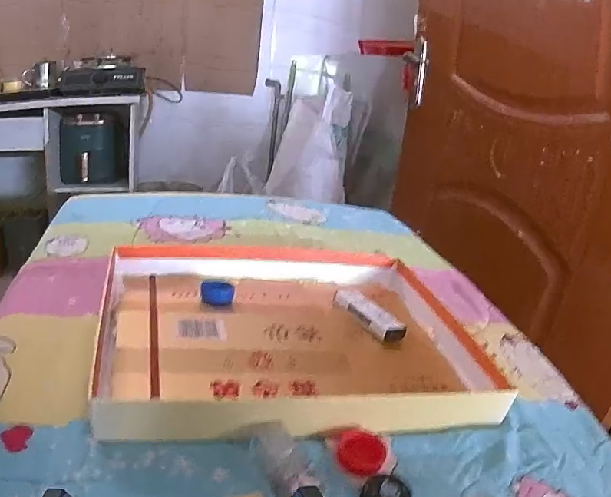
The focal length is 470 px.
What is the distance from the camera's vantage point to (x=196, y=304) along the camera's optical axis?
1.317 ft

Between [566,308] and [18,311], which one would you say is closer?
[18,311]

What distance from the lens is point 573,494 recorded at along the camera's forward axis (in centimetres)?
27.4

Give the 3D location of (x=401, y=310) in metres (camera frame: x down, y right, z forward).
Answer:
(0.058, 0.097, 0.469)

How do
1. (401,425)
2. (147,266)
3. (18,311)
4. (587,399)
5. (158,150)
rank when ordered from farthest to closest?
(158,150), (587,399), (147,266), (18,311), (401,425)

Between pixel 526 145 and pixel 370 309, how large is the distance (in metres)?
0.606

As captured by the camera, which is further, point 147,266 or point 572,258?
point 572,258

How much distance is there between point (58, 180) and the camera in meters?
1.681

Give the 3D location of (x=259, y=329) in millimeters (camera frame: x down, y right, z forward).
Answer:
(66, -37, 375)

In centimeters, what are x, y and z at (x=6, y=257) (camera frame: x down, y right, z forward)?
(-1.9, -123.2, 170.0)

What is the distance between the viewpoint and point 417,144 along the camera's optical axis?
1194 mm

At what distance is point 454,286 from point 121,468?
46.7cm

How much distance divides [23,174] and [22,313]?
5.794 ft

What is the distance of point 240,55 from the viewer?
83.29 inches

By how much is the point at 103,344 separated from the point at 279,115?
201.6 cm

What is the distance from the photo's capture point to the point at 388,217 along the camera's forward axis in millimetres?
815

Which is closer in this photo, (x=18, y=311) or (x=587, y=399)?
(x=18, y=311)

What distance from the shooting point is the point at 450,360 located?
401 millimetres

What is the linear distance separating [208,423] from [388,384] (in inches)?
6.07

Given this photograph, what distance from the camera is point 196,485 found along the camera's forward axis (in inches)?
8.84

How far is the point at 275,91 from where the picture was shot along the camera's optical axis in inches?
86.49

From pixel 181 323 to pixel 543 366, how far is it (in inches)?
14.37

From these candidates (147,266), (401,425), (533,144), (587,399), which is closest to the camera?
(401,425)
